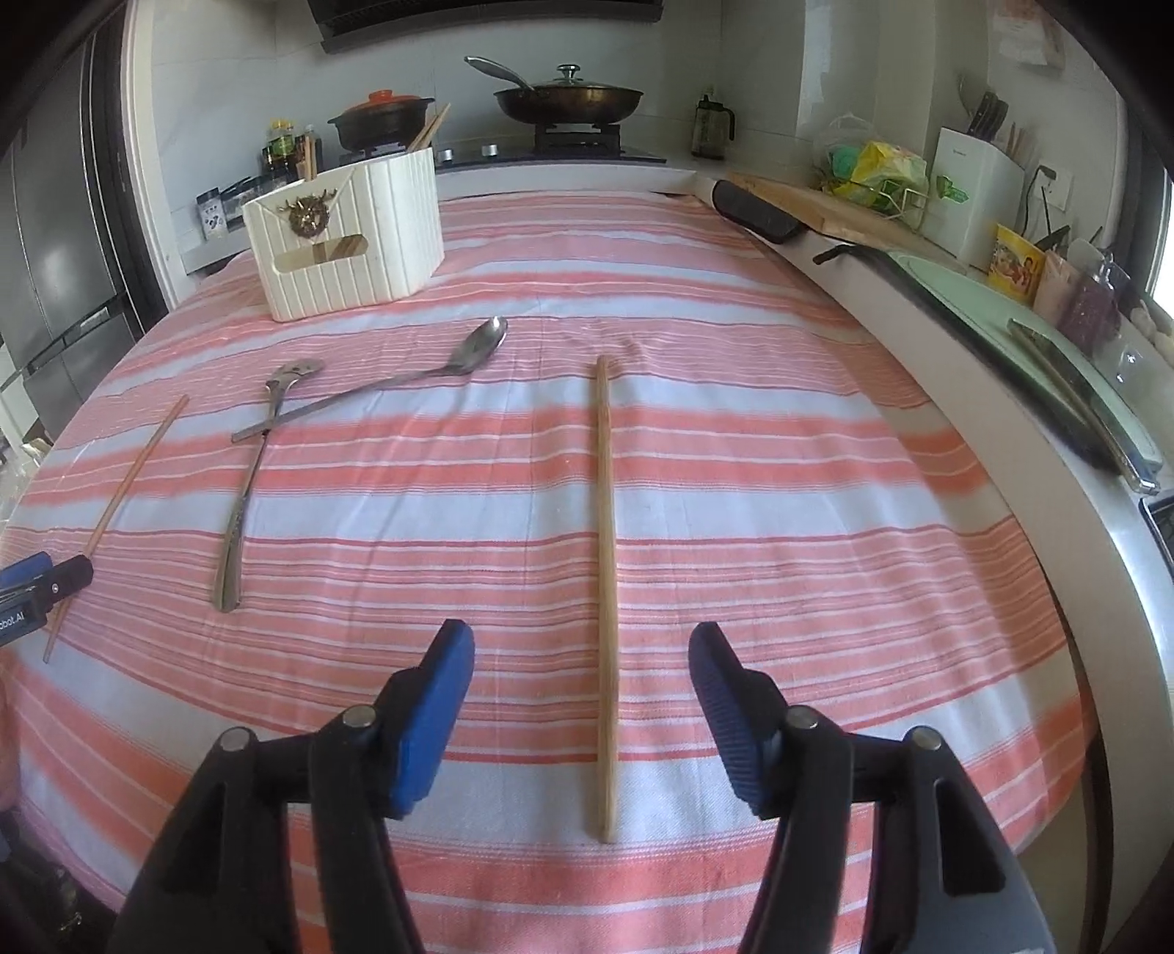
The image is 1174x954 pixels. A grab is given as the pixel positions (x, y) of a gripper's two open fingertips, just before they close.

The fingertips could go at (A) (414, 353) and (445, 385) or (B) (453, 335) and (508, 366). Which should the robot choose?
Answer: B

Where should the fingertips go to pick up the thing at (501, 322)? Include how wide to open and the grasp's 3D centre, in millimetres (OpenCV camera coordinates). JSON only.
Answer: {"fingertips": [[453, 333], [518, 364]], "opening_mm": 63, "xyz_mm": [-57, -96, 254]}

